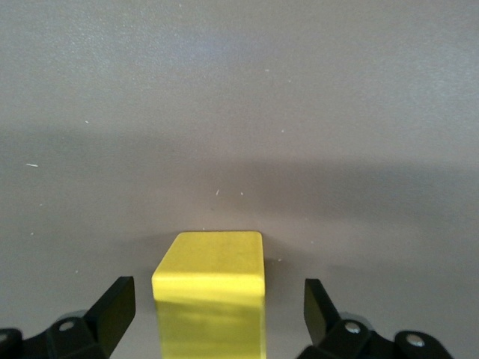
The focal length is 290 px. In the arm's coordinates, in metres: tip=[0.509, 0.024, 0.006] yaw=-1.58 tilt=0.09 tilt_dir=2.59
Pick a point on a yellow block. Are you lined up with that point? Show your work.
Yellow block: at (208, 278)
Where the gripper would land: (222, 285)
Error right in the picture ≈ -0.001 m
Error up in the picture ≈ 0.024 m
Picture right, in the arm's axes = (cos(yaw), sin(yaw)) = (cos(-1.58), sin(-1.58)) = (-0.009, -1.000)
Picture up, in the arm's axes = (-sin(yaw), cos(yaw)) = (1.000, -0.009)
Move = error right × picture right + error up × picture up = -0.001 × (-0.009, -1.000) + 0.024 × (1.000, -0.009) = (0.024, 0.001) m
Goal = tip + move = (0.509, 0.024) + (0.024, 0.001) = (0.533, 0.025) m
Distance to move = √(0.024² + 0.001²) = 0.024 m
Lined up (within 0.02 m)? 0.024 ≥ 0.02, so no
